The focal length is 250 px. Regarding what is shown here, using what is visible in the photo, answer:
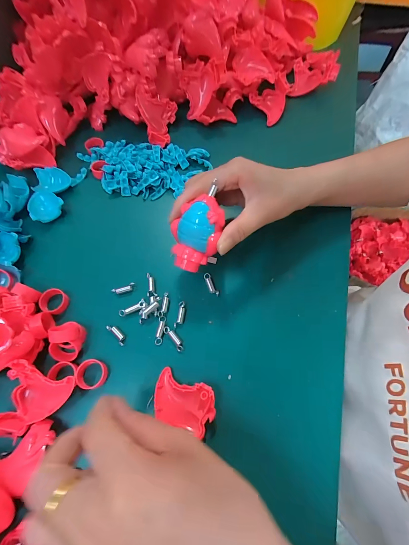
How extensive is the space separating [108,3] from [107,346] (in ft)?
1.432

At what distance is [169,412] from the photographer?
0.221 metres

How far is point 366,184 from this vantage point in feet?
0.884

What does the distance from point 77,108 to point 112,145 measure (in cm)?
8.3

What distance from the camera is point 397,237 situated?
0.835 metres

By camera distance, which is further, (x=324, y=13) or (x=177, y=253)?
(x=324, y=13)

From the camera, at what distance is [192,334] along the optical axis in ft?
0.840

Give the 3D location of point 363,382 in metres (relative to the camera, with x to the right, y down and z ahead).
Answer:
(0.138, 0.095, 0.219)

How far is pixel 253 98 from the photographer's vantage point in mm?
387

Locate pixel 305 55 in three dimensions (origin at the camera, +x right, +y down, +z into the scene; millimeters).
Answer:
(168, -360, 419)

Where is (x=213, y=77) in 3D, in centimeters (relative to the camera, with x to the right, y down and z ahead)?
(1.2, -26.5, 34.3)

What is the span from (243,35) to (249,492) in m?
0.493

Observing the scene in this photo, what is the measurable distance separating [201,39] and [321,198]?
274mm

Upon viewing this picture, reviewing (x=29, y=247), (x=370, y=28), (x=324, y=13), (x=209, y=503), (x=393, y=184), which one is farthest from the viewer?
(x=370, y=28)

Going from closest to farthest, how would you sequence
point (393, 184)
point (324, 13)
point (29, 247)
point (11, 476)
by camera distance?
point (11, 476), point (393, 184), point (29, 247), point (324, 13)

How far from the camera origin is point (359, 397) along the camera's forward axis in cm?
22.1

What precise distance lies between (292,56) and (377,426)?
1.724 feet

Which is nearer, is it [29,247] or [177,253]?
[177,253]

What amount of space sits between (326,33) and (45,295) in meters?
0.604

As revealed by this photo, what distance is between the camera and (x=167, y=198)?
325 millimetres

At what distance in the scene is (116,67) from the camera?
0.322 m

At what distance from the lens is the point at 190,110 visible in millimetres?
375

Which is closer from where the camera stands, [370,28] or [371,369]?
[371,369]
